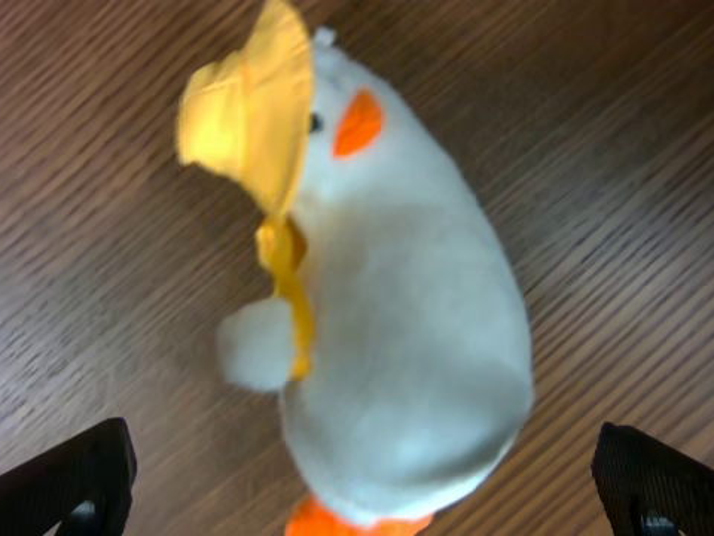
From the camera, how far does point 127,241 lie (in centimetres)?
16.2

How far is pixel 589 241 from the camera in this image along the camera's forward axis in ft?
0.595

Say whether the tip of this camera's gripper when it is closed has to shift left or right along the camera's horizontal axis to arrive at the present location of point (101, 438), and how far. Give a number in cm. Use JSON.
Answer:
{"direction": "left", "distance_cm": 4.8}

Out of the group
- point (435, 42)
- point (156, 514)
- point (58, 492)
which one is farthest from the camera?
point (156, 514)

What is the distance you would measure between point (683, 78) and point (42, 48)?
21.8 cm

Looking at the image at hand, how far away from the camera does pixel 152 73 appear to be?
0.153m

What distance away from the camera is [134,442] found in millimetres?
176

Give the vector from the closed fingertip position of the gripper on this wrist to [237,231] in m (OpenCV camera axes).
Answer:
(-0.044, -0.047, 0.071)

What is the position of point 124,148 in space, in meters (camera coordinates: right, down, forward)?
(-0.074, -0.038, 0.156)

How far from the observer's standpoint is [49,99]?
0.496ft

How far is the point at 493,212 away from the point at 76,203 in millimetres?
141

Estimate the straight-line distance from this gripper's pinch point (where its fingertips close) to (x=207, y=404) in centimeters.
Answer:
10.1

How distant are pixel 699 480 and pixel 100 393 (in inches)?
6.87

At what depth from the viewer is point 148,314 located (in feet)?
0.551

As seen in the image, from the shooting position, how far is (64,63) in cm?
15.0

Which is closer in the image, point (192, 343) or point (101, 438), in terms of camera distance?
point (101, 438)

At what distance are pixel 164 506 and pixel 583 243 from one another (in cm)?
18.7

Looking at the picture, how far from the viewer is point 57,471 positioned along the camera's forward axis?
7.3 cm

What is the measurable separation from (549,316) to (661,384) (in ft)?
0.207

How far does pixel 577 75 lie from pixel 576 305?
0.086 m

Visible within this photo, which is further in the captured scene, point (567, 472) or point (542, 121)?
point (567, 472)

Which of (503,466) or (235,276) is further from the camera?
(503,466)

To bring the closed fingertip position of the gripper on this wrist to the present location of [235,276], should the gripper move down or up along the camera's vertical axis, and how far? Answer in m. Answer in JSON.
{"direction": "up", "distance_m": 0.032}

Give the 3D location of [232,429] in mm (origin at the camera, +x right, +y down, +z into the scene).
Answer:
(-46, 60, 180)

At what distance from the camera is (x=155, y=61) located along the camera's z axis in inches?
5.99

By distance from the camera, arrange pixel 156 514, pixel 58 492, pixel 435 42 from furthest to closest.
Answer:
1. pixel 156 514
2. pixel 435 42
3. pixel 58 492

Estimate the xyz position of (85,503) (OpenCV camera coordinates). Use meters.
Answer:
(-0.044, 0.039, 0.080)
